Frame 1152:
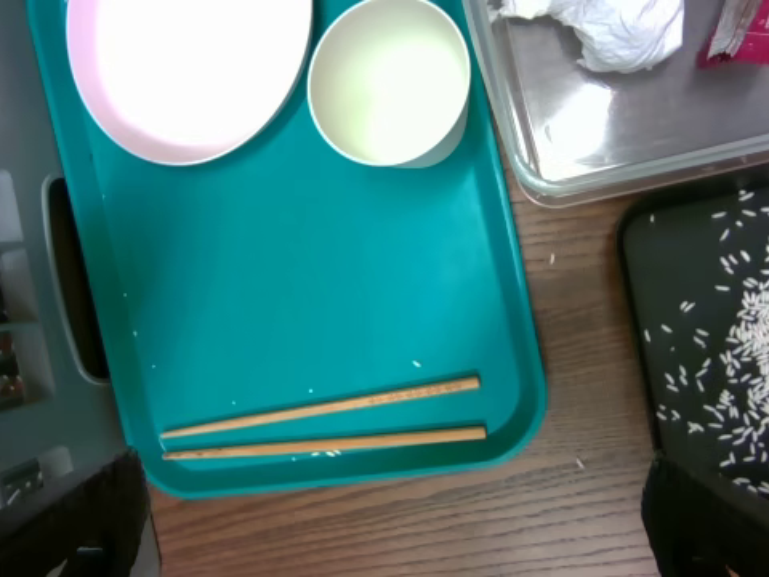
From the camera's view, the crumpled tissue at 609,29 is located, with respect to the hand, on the right.
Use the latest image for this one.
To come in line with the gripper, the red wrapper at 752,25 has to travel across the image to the left.
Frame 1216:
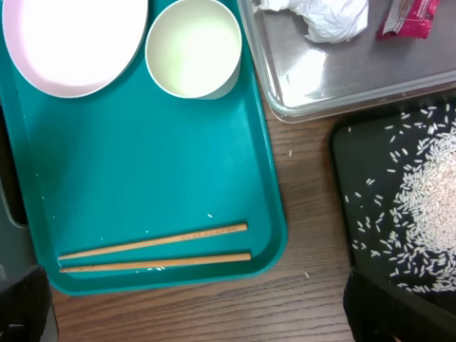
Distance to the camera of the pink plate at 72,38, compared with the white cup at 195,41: farther.
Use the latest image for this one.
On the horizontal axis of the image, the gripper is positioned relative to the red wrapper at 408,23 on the left.
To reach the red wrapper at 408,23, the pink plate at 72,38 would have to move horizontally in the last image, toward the right.
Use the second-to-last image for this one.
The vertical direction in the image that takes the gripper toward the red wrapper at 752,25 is up.
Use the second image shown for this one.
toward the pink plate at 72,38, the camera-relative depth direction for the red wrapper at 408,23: farther
